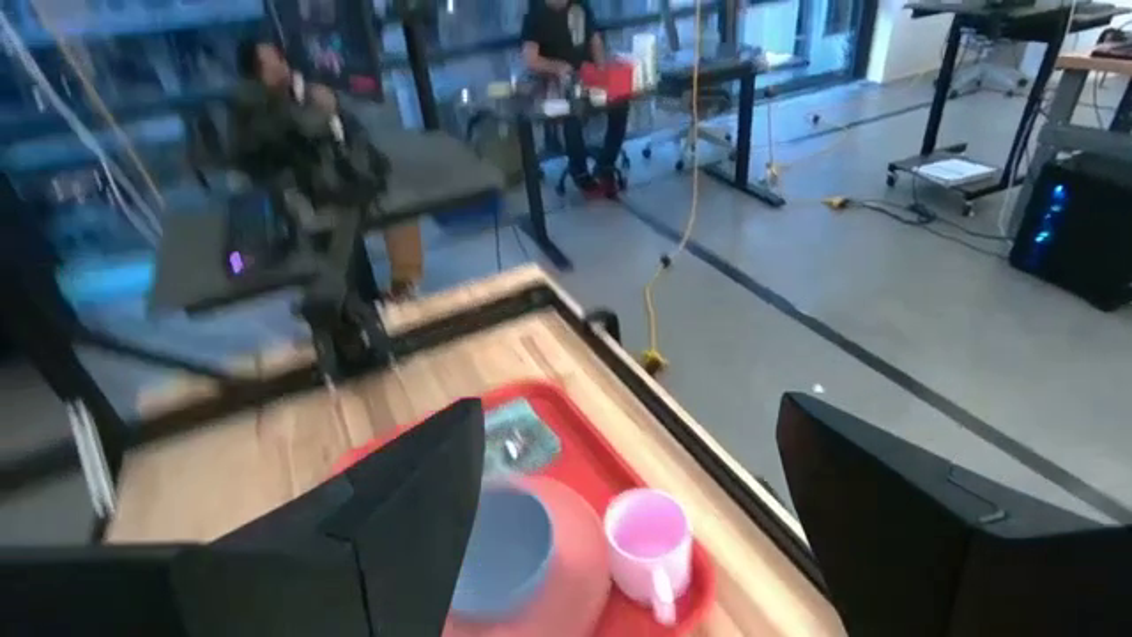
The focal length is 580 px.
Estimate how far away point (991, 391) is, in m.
1.977
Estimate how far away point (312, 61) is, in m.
1.359
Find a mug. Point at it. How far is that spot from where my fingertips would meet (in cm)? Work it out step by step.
Where the fingertips would meet: pixel (632, 417), depth ≈ 10.9 cm
Mug: pixel (646, 519), depth ≈ 61.9 cm
Ahead = object depth − fingertip depth = 61.9 − 10.9 = 51.0 cm
Right of the fingertips ≈ 6.5 cm
Down from the fingertips ≈ 19.7 cm
Total distance = √(ahead² + right² + down²) = √(51.0² + 6.5² + 19.7²) = 55.1 cm
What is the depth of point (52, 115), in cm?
292.3
